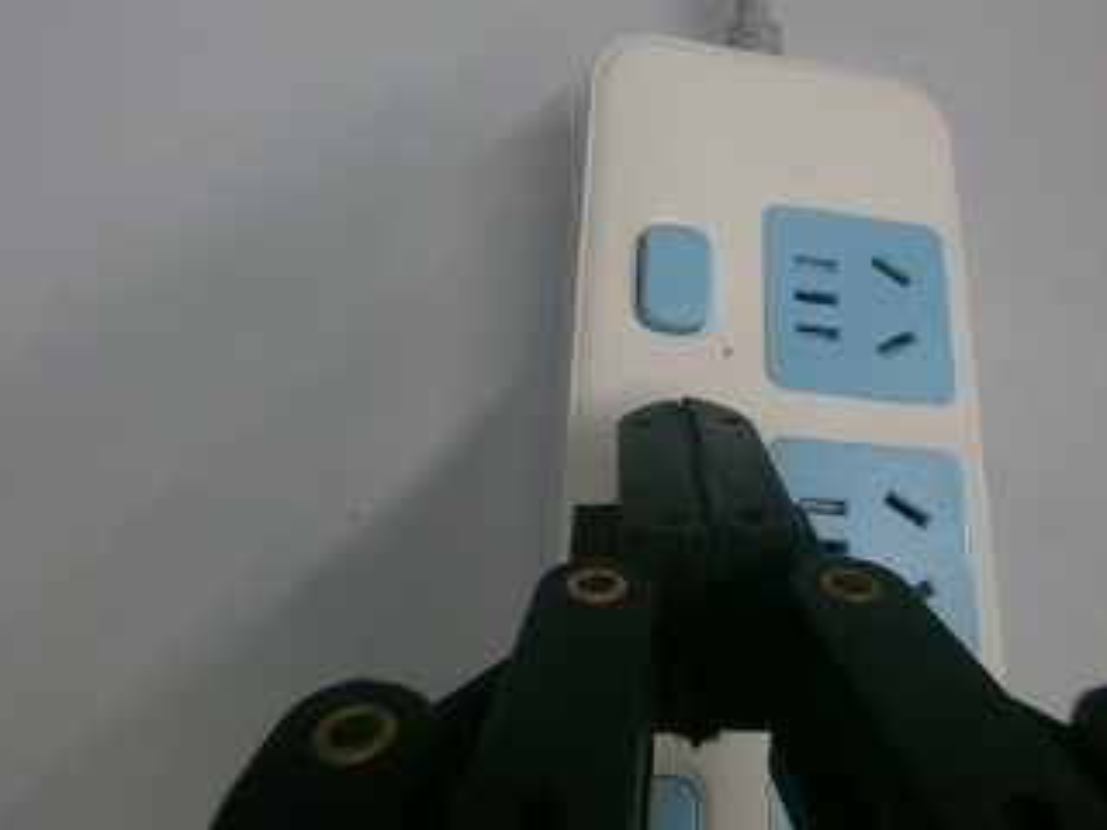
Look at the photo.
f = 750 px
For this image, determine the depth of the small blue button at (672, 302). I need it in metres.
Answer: Looks like 0.124 m.
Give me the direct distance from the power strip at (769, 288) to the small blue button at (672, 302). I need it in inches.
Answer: Around 0.7 in, point to point.
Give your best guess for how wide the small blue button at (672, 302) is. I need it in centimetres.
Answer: Probably around 1.2 cm.
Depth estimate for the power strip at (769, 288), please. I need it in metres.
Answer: Close to 0.130 m.
